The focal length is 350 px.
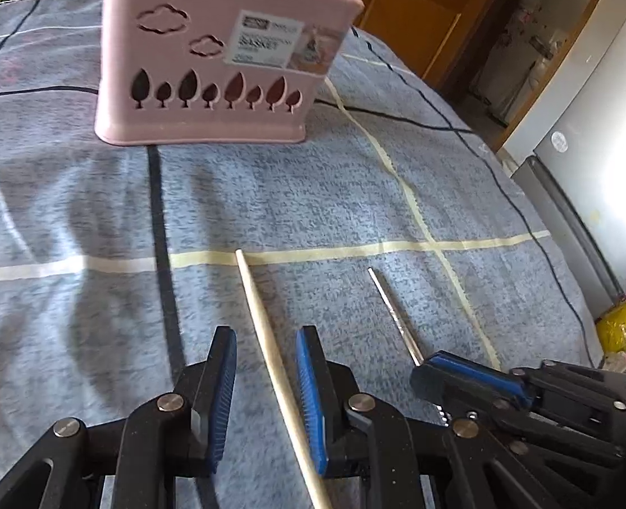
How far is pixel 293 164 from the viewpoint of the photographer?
0.709 feet

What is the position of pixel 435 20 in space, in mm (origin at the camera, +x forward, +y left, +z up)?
(1318, -634, 1113)

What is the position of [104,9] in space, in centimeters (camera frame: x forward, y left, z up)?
(11.5, 9.9, 12.3)

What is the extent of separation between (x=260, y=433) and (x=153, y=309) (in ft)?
0.217

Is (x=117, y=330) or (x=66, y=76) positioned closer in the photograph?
(x=117, y=330)

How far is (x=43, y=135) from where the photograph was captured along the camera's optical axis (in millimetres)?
153

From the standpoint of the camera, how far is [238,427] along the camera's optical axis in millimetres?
117

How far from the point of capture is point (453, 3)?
1.243 metres

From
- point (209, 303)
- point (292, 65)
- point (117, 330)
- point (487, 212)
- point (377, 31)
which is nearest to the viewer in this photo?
point (117, 330)

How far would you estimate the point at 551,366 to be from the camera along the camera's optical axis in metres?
0.145

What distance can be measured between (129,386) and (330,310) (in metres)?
0.097

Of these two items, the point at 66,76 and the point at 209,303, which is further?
the point at 66,76

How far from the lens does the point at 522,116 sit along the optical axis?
7.473 ft

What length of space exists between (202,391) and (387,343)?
106mm

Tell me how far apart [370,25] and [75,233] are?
1553 millimetres

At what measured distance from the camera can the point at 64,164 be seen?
0.146m

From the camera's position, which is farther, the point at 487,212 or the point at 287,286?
the point at 487,212

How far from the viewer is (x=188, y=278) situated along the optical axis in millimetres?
143

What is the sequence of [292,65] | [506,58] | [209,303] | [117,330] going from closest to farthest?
1. [117,330]
2. [209,303]
3. [292,65]
4. [506,58]

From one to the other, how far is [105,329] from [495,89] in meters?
3.978

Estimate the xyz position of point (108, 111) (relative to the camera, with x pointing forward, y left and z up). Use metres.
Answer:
(0.163, 0.118, 0.084)

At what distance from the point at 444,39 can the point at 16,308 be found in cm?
191.8

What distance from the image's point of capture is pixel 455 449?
6.4cm
